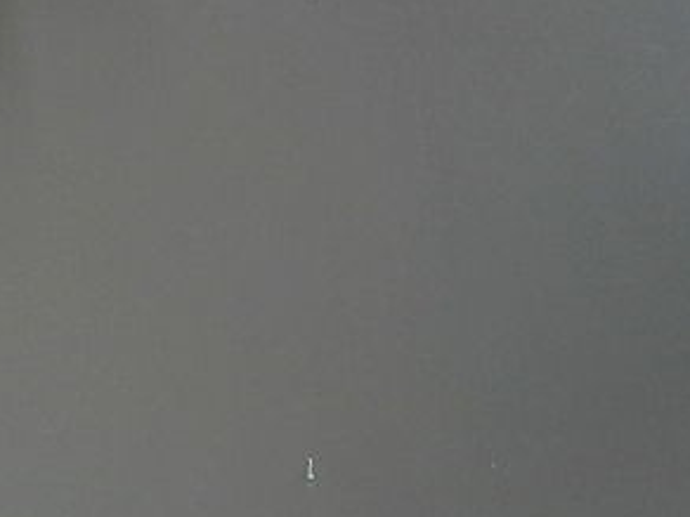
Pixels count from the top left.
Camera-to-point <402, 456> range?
approximately 16.7 inches
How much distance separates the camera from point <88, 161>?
approximately 16.4 inches
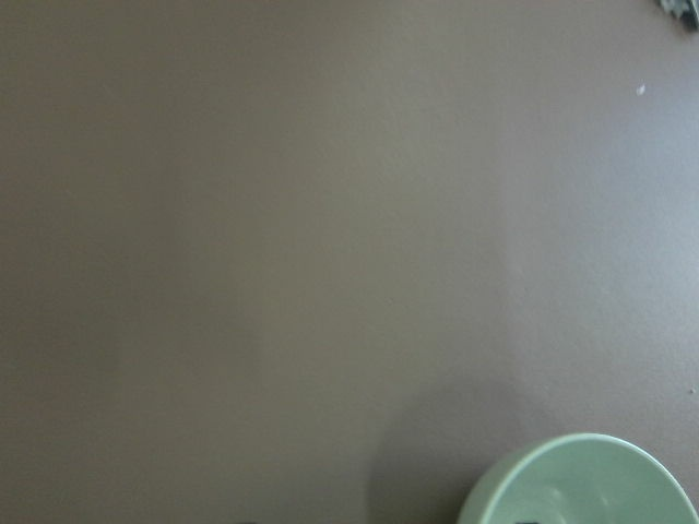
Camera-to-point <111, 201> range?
approximately 8.7 inches
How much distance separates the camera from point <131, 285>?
approximately 8.5 inches
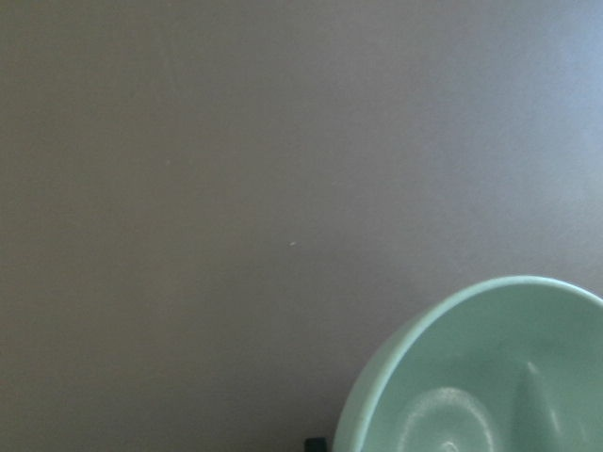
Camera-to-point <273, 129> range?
approximately 7.8 inches
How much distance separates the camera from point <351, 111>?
approximately 8.3 inches
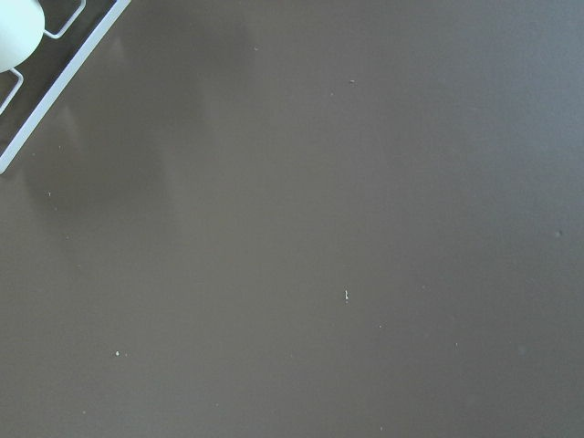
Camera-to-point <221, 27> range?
approximately 14.9 inches
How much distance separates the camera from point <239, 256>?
approximately 14.8 inches
